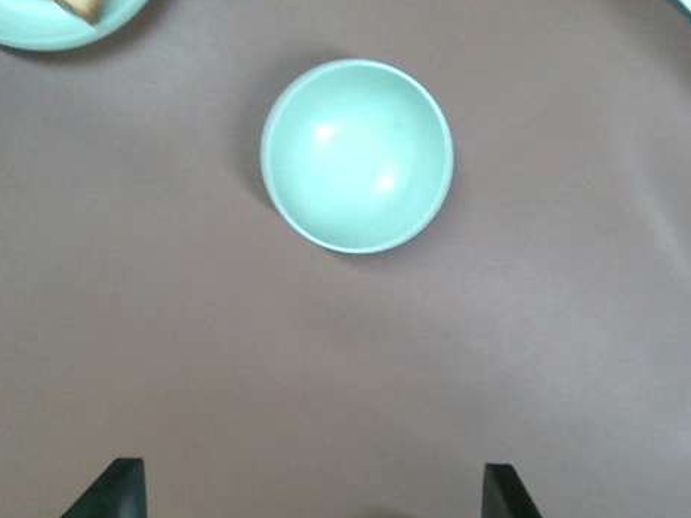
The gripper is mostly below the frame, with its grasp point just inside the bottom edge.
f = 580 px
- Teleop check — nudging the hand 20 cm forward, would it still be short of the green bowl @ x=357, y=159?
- Yes
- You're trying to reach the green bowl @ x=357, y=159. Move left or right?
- Right
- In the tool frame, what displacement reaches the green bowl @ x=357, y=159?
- Right: 1.5 cm, then up: 13.0 cm, then forward: 30.1 cm
